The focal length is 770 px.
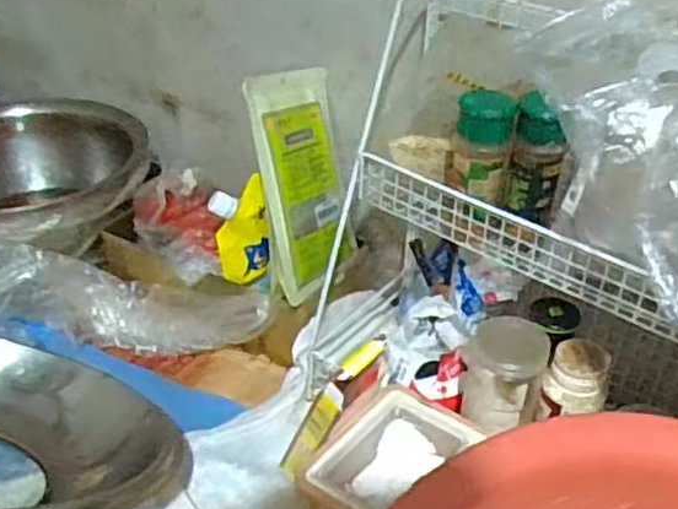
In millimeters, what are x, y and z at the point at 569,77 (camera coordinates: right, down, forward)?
(142, -109, 474)

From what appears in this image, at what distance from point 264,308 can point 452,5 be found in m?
0.304

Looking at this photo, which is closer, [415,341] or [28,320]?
[415,341]

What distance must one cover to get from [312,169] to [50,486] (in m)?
0.343

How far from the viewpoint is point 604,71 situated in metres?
0.475

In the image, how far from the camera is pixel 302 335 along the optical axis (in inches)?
26.65

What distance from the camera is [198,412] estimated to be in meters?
0.686

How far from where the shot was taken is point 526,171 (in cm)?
55.3

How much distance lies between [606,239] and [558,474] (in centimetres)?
21.5

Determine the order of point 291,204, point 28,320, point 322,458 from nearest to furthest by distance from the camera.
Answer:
point 322,458
point 291,204
point 28,320

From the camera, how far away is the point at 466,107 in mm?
533

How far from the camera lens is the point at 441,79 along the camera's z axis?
54.8 centimetres

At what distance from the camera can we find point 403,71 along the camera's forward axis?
0.572m

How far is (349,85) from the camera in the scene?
732 mm

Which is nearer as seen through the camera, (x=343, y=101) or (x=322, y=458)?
(x=322, y=458)

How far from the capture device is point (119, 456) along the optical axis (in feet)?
1.845

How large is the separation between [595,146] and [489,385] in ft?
0.617

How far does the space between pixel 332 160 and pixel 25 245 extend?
12.19 inches

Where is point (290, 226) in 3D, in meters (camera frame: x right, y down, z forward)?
(-0.042, -0.025, 0.681)

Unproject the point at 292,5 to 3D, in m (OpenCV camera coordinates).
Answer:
(-0.044, -0.239, 0.747)

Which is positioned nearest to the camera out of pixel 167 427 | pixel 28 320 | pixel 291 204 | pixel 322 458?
pixel 322 458

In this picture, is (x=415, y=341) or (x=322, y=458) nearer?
(x=322, y=458)

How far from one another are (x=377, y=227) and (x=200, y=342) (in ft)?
0.709
